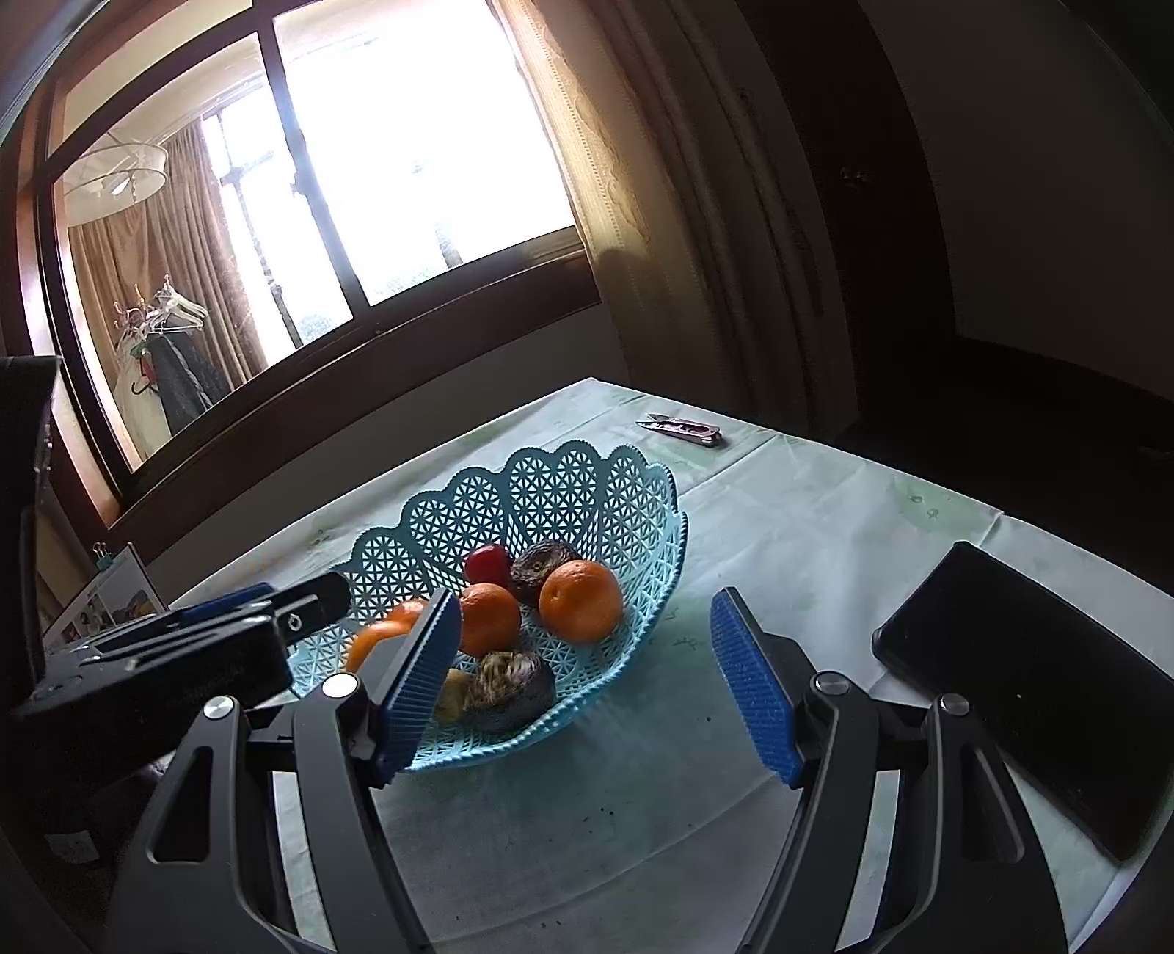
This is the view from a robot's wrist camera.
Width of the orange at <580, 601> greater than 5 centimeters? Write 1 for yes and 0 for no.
0
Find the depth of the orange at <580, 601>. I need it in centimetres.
18.8 centimeters
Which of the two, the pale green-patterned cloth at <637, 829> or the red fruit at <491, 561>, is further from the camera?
the red fruit
